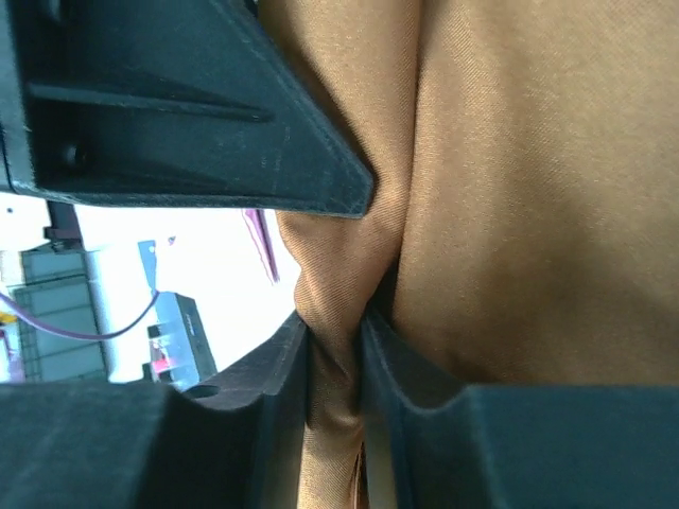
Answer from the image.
is pixel <535, 133> further away than 50 millimetres from cam
Answer: yes
At what distance from the camera does pixel <422, 165> appear in millimetres? Leave out the unit.
Answer: 109
distance camera pixel <358, 47>
Use millimetres. Leave out the unit.
Answer: 99
